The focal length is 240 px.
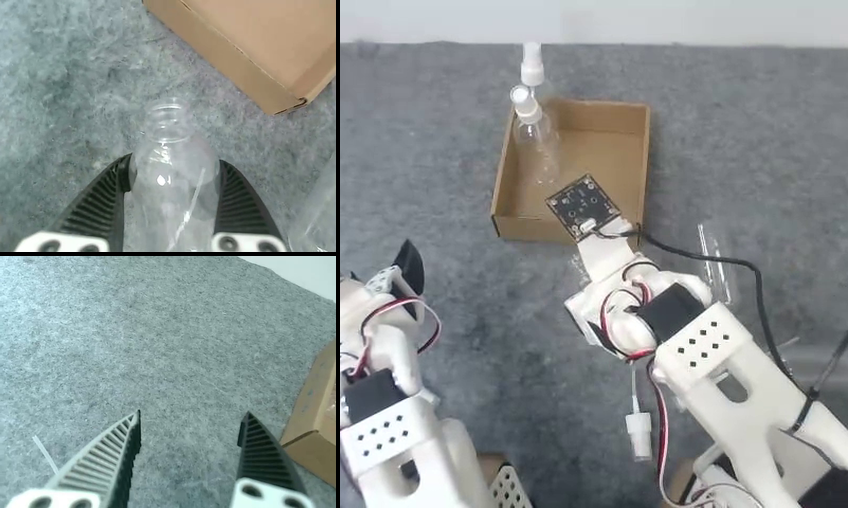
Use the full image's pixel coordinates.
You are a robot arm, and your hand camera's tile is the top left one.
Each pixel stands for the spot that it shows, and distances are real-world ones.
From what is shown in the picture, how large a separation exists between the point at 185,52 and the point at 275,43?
0.260 ft

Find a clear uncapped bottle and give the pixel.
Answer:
[175, 183]

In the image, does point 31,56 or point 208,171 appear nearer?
point 208,171

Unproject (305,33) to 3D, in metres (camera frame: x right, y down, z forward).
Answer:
(0.117, -0.082, 0.209)

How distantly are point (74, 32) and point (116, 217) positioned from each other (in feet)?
0.603

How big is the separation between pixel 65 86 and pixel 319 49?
0.225 meters

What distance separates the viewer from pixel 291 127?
8.01 inches

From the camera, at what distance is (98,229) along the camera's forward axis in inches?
3.31

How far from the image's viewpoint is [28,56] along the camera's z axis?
213 millimetres

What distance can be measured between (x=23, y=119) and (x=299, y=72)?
9.59 inches

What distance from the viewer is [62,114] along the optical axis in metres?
0.208

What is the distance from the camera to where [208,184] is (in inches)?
4.54

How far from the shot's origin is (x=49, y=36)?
0.703 feet

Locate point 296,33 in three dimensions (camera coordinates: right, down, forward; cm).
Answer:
(10.9, -8.2, 20.9)

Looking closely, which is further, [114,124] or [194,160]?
[114,124]

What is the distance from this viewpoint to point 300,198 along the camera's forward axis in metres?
0.198

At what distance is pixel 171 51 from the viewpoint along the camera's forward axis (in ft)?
0.692

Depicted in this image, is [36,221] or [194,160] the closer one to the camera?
[194,160]
